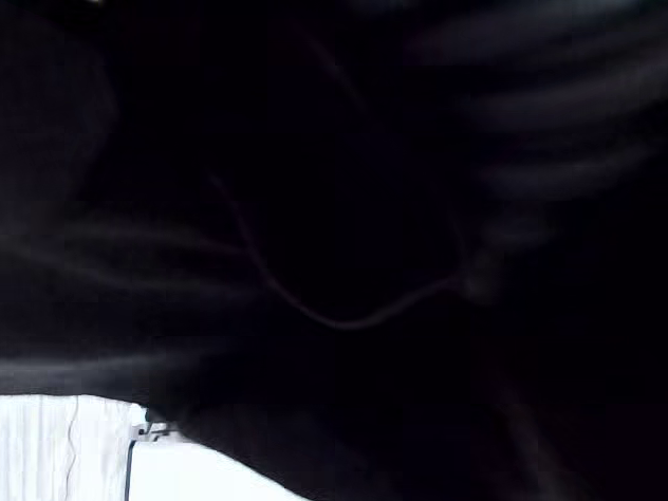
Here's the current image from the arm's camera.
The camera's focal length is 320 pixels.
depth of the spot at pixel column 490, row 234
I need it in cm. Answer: 7.6 centimeters
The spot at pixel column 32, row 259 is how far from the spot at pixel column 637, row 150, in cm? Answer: 12.6 centimeters
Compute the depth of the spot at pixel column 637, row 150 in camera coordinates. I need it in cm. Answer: 6.7 centimeters
